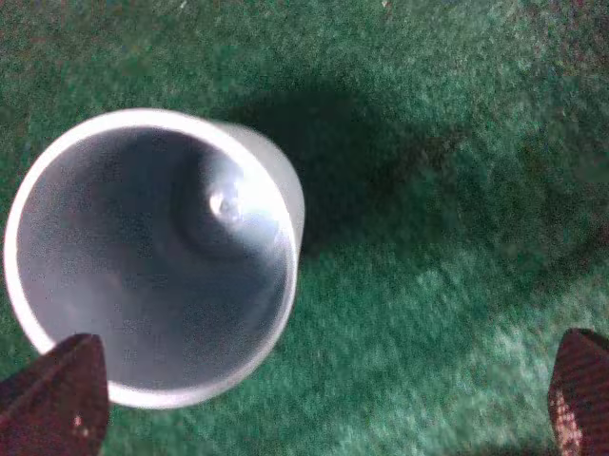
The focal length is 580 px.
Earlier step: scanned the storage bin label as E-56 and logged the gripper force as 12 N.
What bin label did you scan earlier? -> The bin label I scanned was E-56.
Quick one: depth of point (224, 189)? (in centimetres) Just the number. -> 24.7
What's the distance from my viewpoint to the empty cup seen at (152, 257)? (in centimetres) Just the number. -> 22.2
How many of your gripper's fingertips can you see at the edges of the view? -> Two fingertips.
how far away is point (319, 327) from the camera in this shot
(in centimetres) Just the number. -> 25.9
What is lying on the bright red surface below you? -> The surface is green, not red.
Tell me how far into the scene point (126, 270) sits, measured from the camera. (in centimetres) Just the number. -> 20.0
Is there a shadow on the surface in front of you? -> Yes, a dark shadow falls on the surface.
